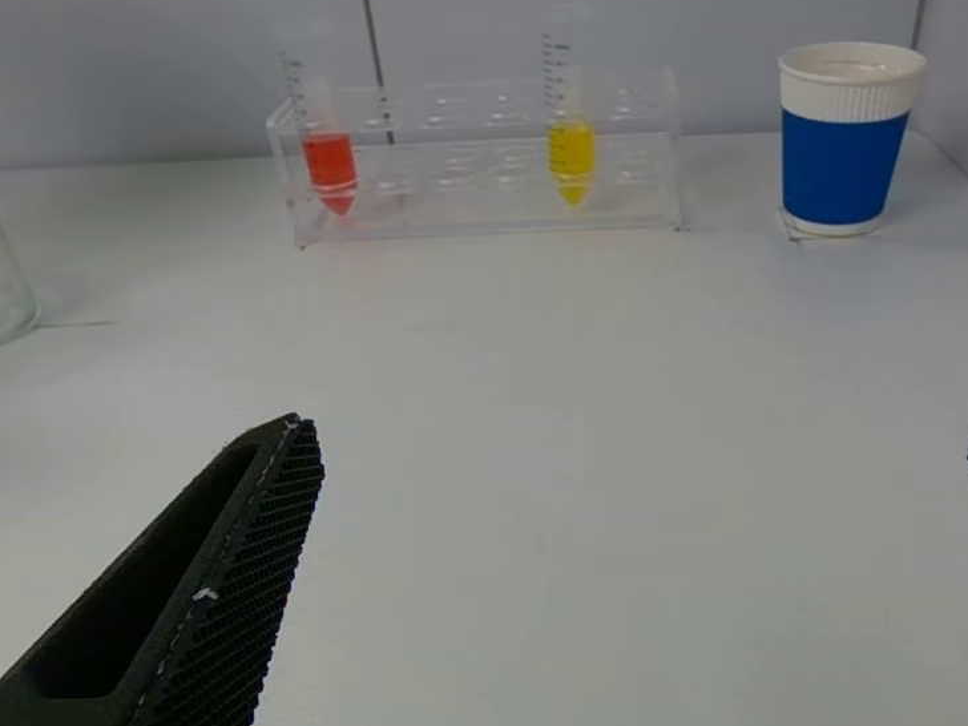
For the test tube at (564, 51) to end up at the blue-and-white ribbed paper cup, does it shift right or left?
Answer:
right
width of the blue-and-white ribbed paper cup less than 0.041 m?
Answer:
no
